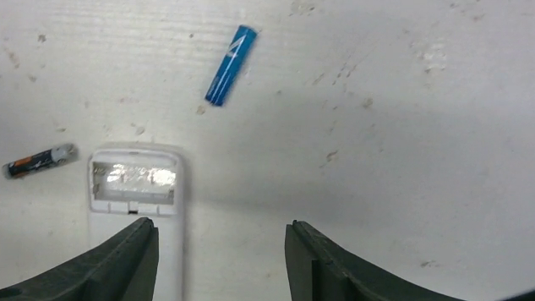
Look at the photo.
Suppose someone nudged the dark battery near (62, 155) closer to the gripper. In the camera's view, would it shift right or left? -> right
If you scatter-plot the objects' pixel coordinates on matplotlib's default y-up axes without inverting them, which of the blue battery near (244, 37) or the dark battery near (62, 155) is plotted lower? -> the blue battery
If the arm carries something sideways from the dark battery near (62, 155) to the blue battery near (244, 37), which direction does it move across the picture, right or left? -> right
